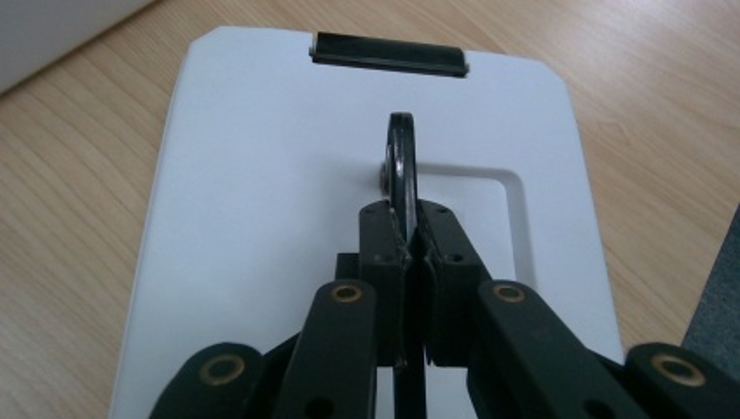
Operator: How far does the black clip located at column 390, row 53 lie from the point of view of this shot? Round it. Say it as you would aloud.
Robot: seventeen centimetres
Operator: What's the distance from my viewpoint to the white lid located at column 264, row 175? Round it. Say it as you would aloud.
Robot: fifteen centimetres
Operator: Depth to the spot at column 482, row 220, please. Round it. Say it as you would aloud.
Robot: sixteen centimetres
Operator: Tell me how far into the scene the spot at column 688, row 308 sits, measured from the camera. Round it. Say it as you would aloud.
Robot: nineteen centimetres
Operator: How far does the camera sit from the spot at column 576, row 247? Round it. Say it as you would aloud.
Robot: sixteen centimetres
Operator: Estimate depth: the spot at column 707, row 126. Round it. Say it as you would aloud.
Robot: twenty-three centimetres
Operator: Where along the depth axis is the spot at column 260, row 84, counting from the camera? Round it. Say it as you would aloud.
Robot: sixteen centimetres
